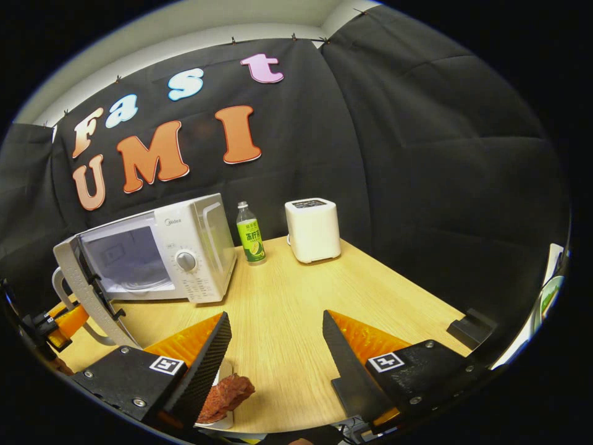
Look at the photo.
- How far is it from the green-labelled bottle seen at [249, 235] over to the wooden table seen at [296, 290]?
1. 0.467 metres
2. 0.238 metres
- 2.
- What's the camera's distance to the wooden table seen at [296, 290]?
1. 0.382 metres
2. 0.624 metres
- 1.
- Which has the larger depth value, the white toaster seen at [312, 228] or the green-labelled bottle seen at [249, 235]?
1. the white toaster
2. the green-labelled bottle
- 2.
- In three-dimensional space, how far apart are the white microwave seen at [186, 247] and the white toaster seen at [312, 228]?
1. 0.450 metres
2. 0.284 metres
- 2.
